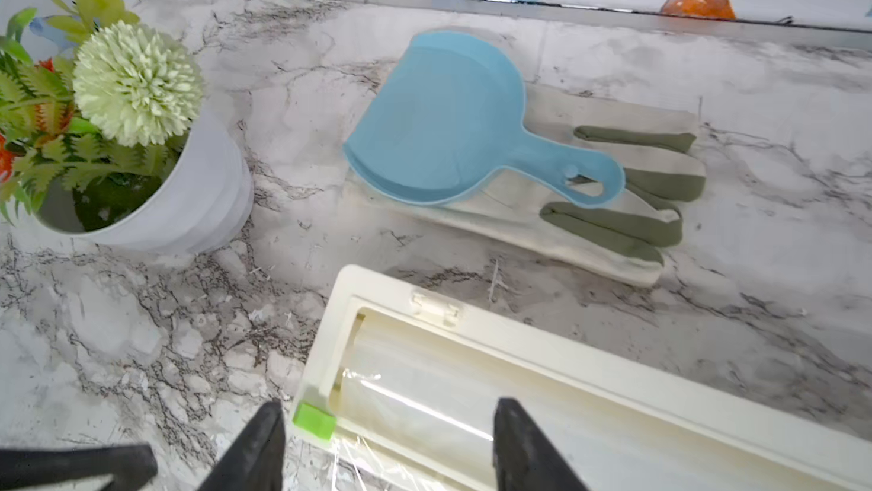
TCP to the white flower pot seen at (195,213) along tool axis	180 millimeters
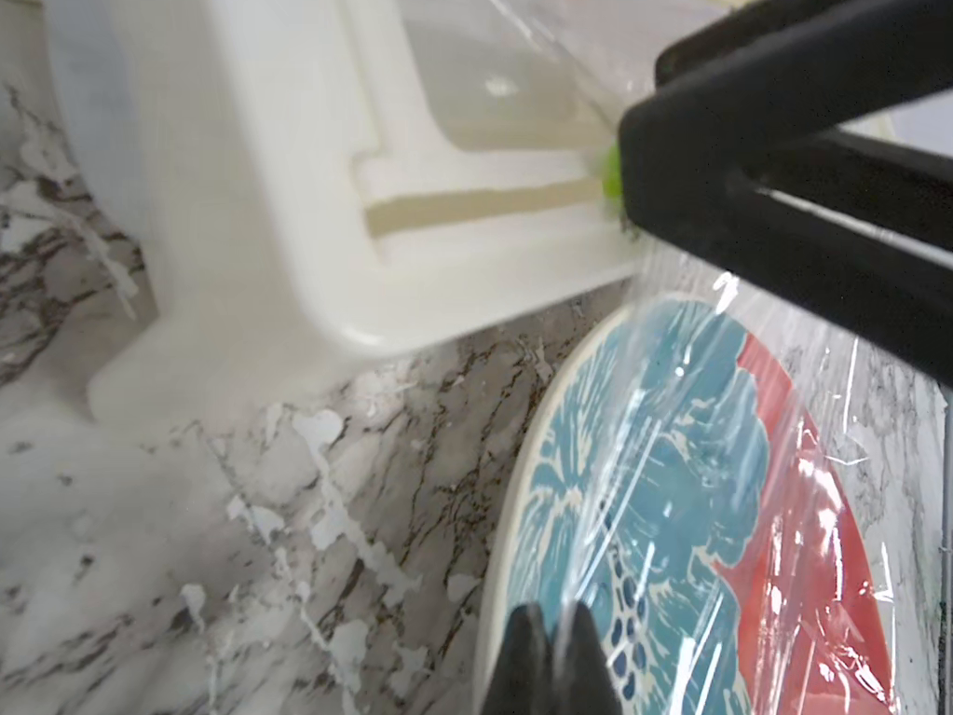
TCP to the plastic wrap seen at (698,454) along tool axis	95 millimeters
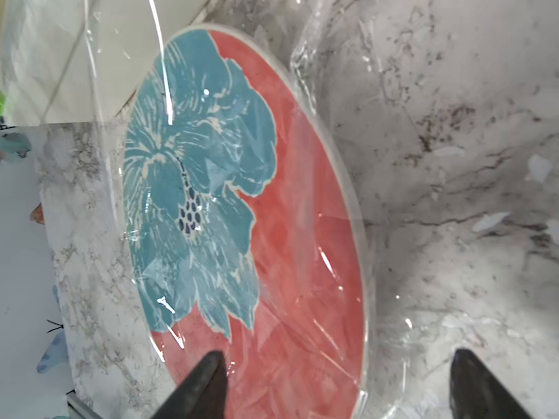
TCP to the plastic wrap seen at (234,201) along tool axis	82 millimeters
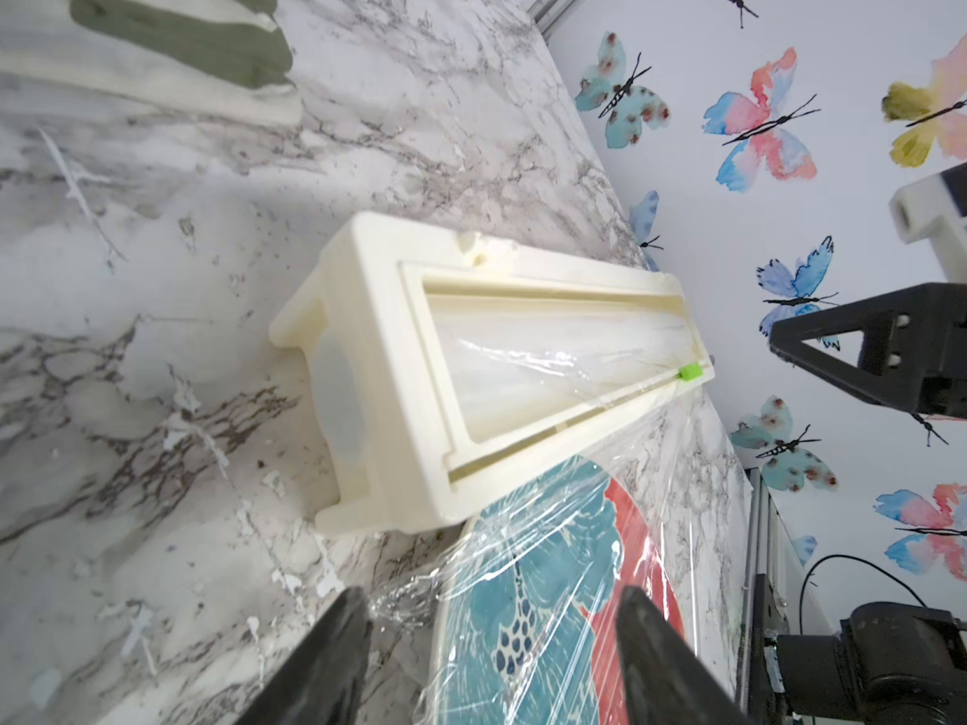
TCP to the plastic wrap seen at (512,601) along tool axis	74 millimeters
